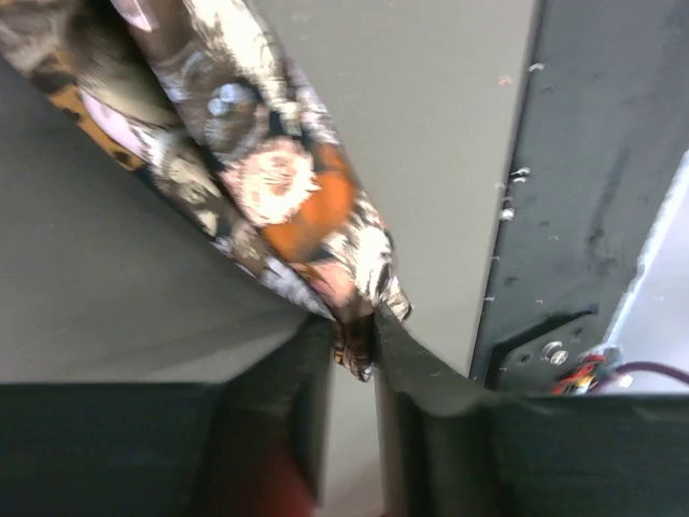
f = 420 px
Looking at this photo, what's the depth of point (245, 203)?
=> Roughly 10.1 cm
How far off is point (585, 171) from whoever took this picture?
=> Roughly 18.2 cm
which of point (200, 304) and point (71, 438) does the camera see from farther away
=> Point (200, 304)
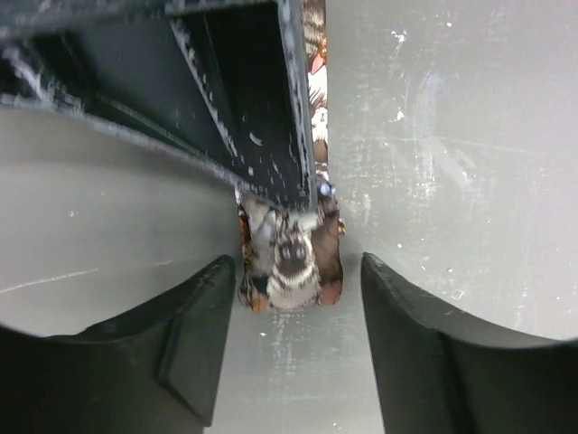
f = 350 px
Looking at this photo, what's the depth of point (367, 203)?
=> Roughly 14.9 cm
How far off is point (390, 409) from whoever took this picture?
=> Roughly 10.0 cm
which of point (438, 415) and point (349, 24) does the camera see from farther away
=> Point (349, 24)
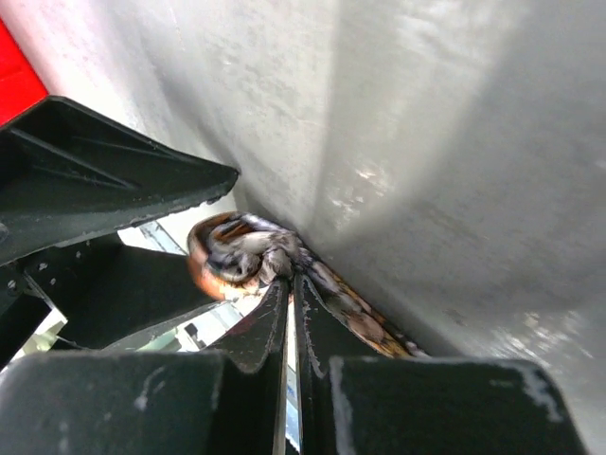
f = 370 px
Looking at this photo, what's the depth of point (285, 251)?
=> Roughly 13.8 cm
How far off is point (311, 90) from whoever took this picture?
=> Roughly 8.6 cm
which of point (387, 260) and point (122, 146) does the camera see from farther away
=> Point (122, 146)
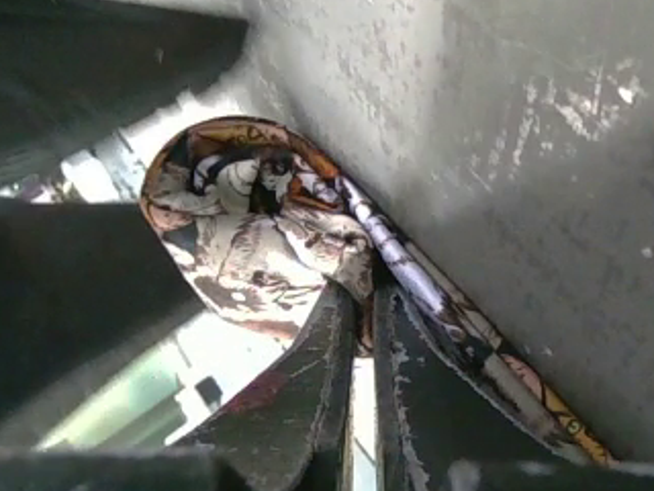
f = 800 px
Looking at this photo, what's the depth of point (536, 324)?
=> Roughly 11.1 cm
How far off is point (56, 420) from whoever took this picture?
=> Roughly 17.3 cm
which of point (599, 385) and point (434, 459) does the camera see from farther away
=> Point (599, 385)
